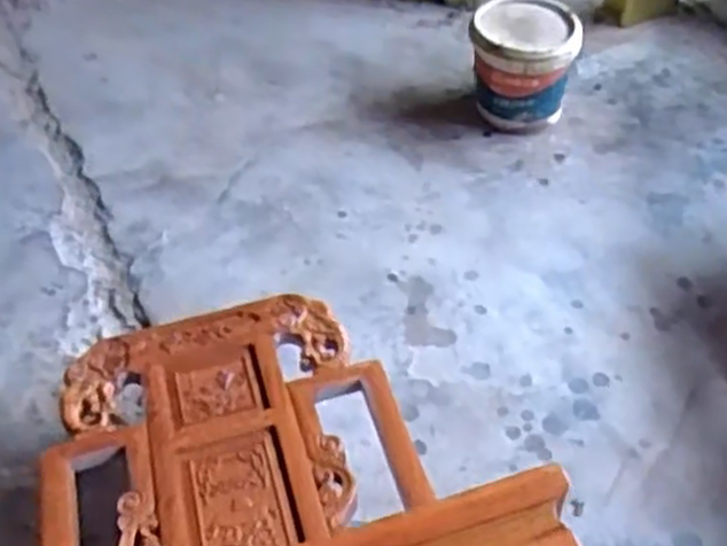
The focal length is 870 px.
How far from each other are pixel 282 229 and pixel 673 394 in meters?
0.700

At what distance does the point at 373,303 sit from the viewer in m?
1.411

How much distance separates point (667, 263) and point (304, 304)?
64.1cm

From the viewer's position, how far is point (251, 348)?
3.840 ft

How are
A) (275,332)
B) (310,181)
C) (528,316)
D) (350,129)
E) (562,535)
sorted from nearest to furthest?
(562,535) < (275,332) < (528,316) < (310,181) < (350,129)

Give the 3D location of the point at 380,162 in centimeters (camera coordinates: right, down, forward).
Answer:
(3.7, -20.7, 165.6)

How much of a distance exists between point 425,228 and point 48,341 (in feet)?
2.048

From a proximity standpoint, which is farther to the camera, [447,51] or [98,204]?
[447,51]

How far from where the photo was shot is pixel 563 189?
1.587 meters

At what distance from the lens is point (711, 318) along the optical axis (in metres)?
1.338

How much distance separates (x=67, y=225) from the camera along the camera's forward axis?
5.127 feet

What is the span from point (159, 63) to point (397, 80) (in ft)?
1.590

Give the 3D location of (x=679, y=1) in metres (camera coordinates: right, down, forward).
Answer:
(0.697, -0.598, 1.861)

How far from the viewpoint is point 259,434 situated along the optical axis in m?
1.074

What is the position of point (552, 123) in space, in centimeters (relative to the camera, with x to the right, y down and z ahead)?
(36.5, -28.7, 164.9)

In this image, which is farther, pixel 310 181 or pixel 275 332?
pixel 310 181

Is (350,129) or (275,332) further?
(350,129)

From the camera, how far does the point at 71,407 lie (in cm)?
113.1

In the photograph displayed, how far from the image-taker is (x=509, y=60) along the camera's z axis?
5.165ft

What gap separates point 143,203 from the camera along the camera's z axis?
1.628m

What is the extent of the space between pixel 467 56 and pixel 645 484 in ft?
3.352

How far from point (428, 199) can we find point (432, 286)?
0.211 m

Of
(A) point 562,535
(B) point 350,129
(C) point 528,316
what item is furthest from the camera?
(B) point 350,129
